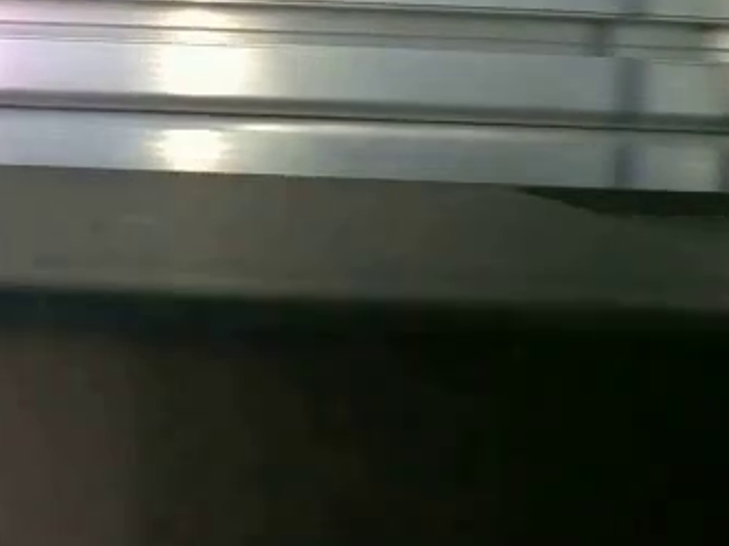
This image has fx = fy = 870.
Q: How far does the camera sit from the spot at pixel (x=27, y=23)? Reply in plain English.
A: The spot at pixel (x=27, y=23) sits about 20.8 centimetres away.
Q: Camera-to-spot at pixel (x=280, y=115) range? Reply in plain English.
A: The camera is 22.5 centimetres from the spot at pixel (x=280, y=115).
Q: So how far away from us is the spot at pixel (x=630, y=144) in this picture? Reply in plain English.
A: Close to 23.1 centimetres.
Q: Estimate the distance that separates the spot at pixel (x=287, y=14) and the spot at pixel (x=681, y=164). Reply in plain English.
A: Best guess: 11.3 centimetres.
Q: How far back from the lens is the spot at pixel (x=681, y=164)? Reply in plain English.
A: That's 23.1 centimetres.
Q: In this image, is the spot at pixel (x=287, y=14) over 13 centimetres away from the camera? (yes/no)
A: Yes
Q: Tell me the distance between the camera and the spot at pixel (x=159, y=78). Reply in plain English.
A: It's about 21.4 centimetres away.
